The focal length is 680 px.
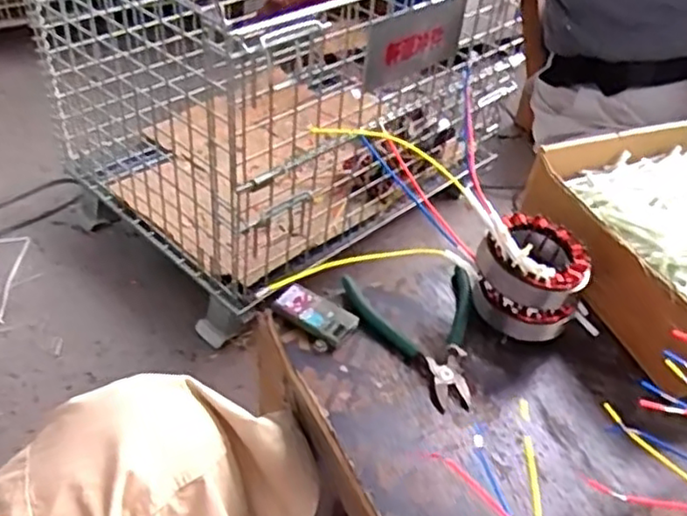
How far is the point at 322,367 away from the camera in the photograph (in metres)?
0.54

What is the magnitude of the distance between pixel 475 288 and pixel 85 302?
0.98 meters

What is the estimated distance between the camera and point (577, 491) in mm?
487

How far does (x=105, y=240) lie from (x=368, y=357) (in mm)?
1099

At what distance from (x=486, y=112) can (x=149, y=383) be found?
1.13m

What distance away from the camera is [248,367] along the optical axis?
126.3 cm

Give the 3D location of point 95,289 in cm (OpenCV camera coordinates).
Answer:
(-49.0, 6.3, 135.5)

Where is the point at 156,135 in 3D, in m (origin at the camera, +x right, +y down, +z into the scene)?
(-0.392, -0.257, 1.432)

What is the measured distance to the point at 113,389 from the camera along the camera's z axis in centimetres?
47.6

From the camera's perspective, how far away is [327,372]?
1.777 ft

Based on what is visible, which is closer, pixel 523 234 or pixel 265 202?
pixel 523 234

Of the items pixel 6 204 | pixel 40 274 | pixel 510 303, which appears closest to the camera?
pixel 510 303

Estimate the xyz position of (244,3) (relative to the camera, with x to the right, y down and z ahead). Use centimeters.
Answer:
(-22.9, -58.9, 158.3)

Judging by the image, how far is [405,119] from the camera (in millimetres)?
1275

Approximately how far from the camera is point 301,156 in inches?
42.25

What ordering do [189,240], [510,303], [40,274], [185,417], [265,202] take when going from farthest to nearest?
[40,274] → [189,240] → [265,202] → [510,303] → [185,417]

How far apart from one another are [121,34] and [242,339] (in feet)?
2.01

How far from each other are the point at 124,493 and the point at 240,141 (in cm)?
64.7

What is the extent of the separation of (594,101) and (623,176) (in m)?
0.41

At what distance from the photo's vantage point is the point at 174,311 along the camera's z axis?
4.293 ft

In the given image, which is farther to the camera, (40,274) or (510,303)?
(40,274)

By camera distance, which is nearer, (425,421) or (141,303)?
(425,421)

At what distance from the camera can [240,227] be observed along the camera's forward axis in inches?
42.76
